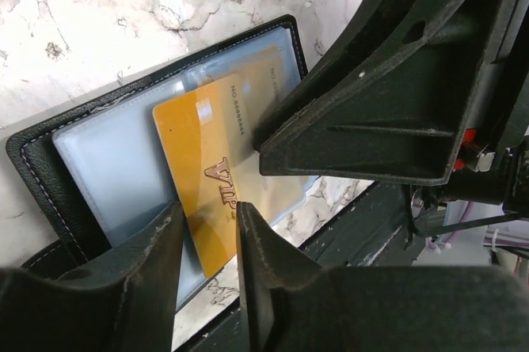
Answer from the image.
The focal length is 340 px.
Q: What distance is the card holder at (32, 150) from the robot's fingertips in mm? Roughly is fine. Answer in JSON.
A: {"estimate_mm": 72}
